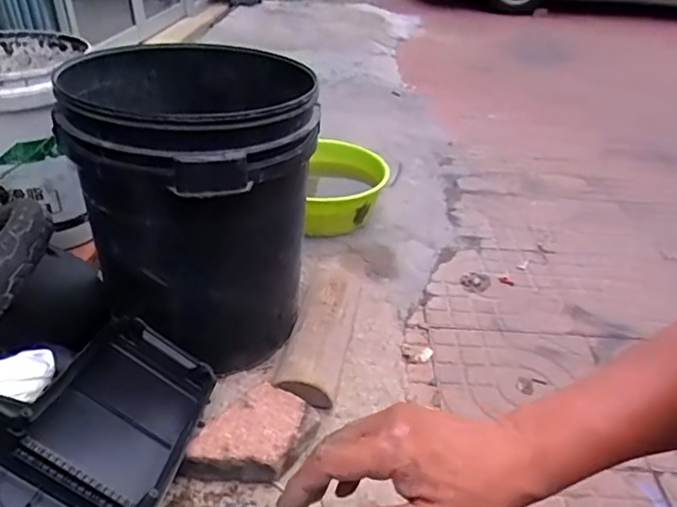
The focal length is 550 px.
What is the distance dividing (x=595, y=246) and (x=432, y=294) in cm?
48.4

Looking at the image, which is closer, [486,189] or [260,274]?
[260,274]

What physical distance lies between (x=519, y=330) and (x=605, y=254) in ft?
1.328

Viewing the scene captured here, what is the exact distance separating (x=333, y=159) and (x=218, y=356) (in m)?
0.717

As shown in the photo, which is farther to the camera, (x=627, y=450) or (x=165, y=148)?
(x=165, y=148)

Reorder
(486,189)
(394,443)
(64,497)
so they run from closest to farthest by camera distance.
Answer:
(394,443) < (64,497) < (486,189)

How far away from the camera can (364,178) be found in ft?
4.650

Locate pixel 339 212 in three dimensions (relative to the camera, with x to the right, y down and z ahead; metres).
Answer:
(0.003, -0.090, 1.209)

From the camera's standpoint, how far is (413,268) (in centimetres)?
120.2

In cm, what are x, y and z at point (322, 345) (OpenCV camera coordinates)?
(-2.6, 14.4, 85.7)

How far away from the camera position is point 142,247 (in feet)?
2.342

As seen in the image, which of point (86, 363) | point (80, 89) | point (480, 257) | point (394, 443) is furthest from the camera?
point (480, 257)

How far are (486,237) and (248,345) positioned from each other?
29.19 inches

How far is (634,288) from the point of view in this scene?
122.9cm

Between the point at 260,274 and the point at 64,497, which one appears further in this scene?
the point at 260,274

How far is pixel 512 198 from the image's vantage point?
5.152 ft

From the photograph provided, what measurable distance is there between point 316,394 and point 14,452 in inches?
14.98

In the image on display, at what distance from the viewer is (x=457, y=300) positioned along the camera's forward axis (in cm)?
113.7

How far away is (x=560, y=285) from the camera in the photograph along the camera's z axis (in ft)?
3.984

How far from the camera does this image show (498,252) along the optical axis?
131.4cm

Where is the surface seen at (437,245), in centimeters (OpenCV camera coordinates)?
(23.7, -1.9, 131.4)

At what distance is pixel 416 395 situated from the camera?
87.6 centimetres
